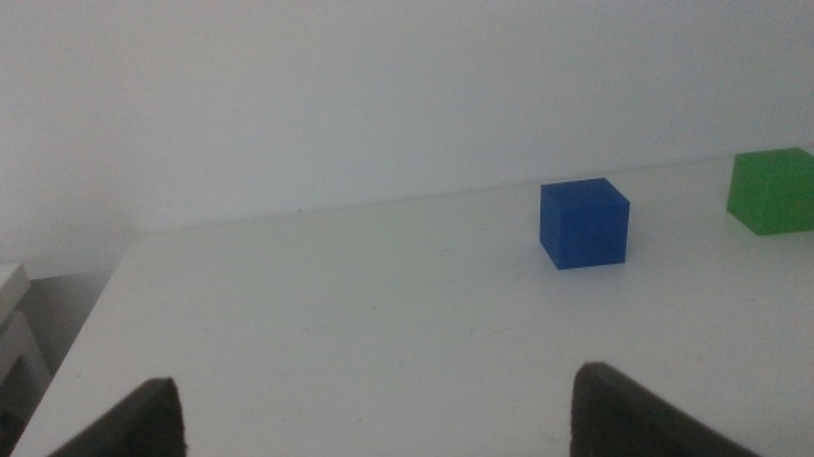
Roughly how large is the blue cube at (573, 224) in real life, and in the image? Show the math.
Actual size: about 6.6 cm
Edges: (540, 228), (627, 218)
Size in pixels = sqrt((627 - 540)^2 + (228 - 218)^2) = 88 px
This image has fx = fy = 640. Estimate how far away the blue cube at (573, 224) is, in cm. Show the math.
Distance = focal length * actual size / size in pixels = 640 * 6.6 / 88 = 48.0 cm
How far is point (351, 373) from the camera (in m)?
0.42
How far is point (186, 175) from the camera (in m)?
0.64
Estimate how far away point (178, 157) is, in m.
0.63
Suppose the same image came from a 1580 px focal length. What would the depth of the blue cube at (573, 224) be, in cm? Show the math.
Distance = focal length * actual size / size in pixels = 1580 * 6.6 / 88 = 118.5 cm
